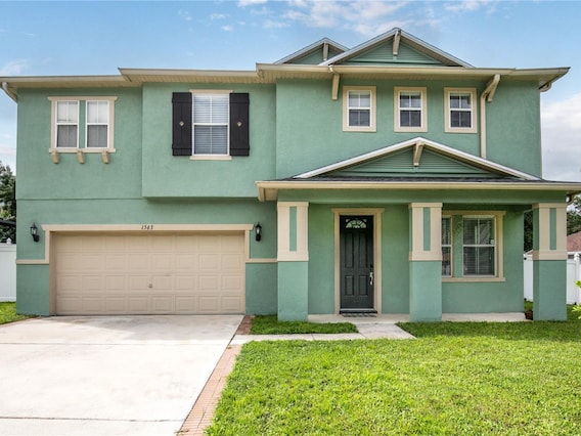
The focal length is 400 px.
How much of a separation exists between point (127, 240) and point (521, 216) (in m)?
10.6

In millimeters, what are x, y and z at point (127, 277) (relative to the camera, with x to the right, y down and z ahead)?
(-4392, 1612, 10741)

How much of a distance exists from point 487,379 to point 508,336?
9.57 ft

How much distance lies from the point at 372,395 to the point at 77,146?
9802 mm

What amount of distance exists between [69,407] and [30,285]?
24.2ft

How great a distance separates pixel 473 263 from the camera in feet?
34.4

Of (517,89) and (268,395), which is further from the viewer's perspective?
(517,89)

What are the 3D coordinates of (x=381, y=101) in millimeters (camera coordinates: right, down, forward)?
(2352, -3016, 10297)

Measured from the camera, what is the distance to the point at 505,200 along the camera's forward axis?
9090 millimetres

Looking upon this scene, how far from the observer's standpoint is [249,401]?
4478mm

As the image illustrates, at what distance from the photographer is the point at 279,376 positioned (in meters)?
5.28

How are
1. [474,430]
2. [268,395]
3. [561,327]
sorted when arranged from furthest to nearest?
[561,327] → [268,395] → [474,430]

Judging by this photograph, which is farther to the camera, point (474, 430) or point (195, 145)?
point (195, 145)

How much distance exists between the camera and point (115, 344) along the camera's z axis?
746 centimetres

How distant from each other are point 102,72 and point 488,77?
33.0 ft

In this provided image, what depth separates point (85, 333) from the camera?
8436mm

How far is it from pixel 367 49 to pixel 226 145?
454cm

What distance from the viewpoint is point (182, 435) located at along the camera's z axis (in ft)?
12.7

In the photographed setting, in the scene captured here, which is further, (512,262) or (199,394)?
(512,262)

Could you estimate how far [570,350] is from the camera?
6.48m

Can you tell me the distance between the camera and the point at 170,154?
10.2 m

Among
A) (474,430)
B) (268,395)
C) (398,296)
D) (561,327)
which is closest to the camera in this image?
(474,430)

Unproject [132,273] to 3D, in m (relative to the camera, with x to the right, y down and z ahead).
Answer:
(-4.25, 1.50, 10.73)
